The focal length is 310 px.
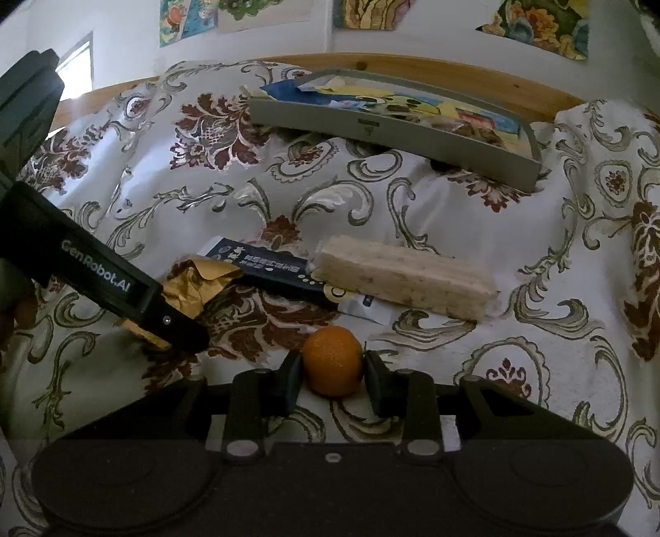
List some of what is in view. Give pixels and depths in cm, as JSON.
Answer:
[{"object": "patterned cloth", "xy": [536, 289], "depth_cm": 21.8}, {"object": "orange fruit", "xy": [333, 359], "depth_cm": 13.0}]

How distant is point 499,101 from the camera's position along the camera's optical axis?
40.9 cm

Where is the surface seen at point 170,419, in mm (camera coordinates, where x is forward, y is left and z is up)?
(61, 39, -32)

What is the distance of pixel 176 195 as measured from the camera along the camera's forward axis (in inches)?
11.71

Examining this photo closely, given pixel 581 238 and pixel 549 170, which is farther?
pixel 549 170

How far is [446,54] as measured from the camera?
0.444 meters

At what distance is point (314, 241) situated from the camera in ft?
0.870

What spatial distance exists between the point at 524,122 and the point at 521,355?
42.1 centimetres

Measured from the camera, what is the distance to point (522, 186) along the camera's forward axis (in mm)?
254

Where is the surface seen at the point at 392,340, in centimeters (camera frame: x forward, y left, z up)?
(18.7, -3.7, -3.4)

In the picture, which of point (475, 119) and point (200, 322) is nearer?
point (200, 322)

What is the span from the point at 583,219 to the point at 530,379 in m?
0.216

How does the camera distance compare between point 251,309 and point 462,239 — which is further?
point 462,239

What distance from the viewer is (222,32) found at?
543 mm

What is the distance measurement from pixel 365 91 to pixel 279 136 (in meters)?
0.203

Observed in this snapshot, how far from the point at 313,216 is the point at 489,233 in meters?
0.156

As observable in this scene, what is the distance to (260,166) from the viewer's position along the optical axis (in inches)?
14.23

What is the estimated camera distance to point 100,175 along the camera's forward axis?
0.986 feet
